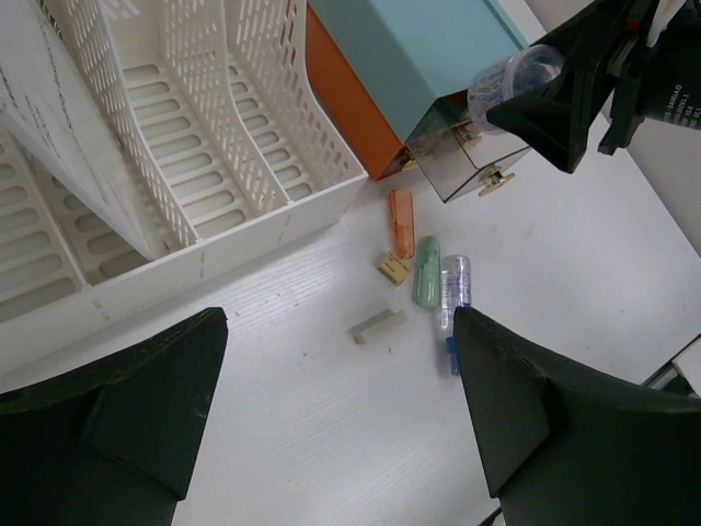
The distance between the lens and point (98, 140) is 11.3 inches.
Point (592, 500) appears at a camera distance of 2.6 inches.
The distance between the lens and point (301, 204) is 14.3 inches.
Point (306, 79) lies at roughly 15.7 inches from the camera.
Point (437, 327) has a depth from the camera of 18.2 inches.
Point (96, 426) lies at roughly 3.0 inches from the camera.
